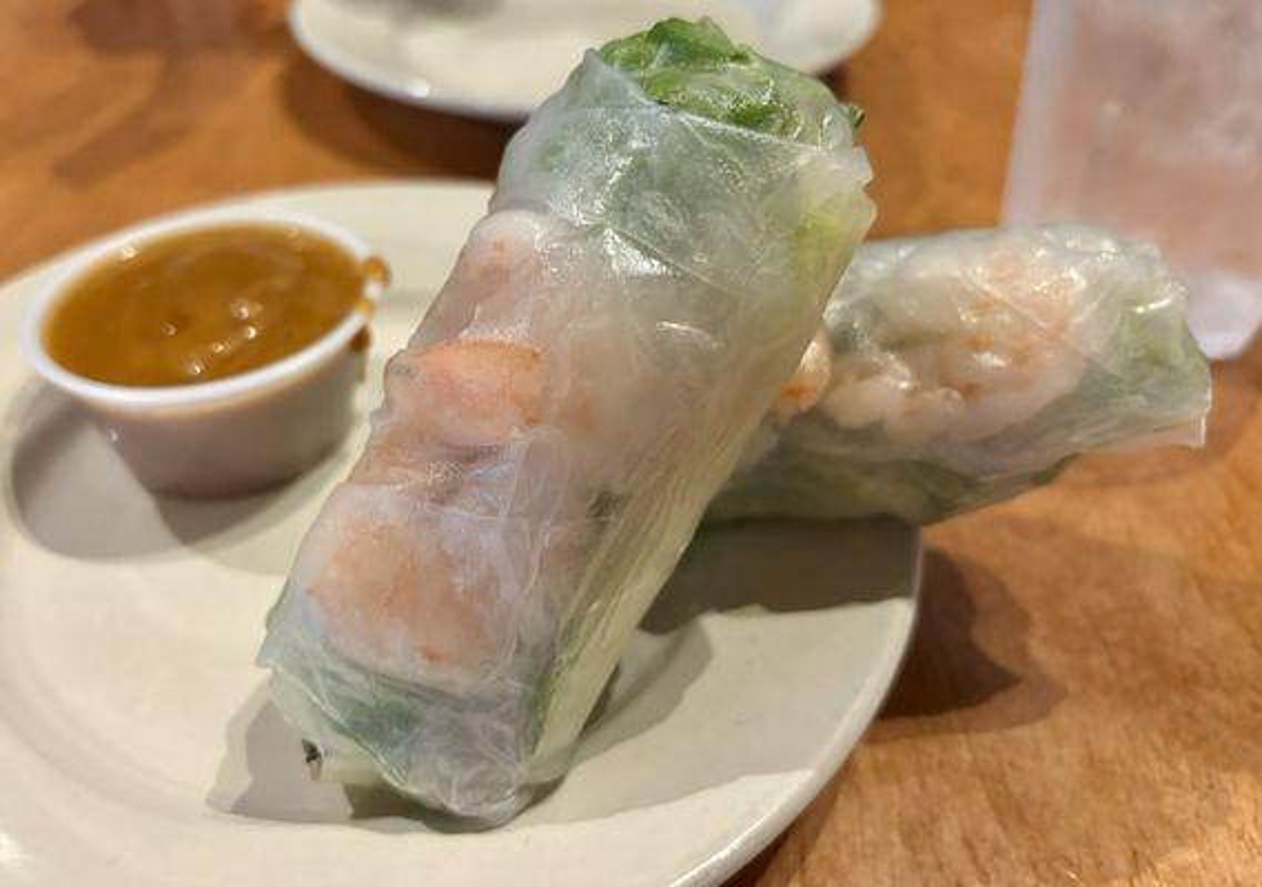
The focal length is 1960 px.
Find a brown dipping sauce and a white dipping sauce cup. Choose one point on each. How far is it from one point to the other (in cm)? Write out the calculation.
Brown dipping sauce: pixel (205, 304), depth ~ 35.7 cm
White dipping sauce cup: pixel (218, 409), depth ~ 34.7 cm
Offset across the image ~ 2.0 cm
Depth offset = 35.7 - 34.7 = 1.0 cm
Straight-line distance = sqrt(offset across the image**2 + depth offset**2) = sqrt(2.0**2 + 1.0**2) = 2.2 cm
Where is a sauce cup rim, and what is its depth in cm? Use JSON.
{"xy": [191, 389], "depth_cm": 34.3}
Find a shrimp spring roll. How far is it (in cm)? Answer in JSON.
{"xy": [566, 413], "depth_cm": 27.8}
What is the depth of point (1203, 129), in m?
0.367
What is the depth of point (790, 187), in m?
0.283
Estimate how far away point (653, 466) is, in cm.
28.6
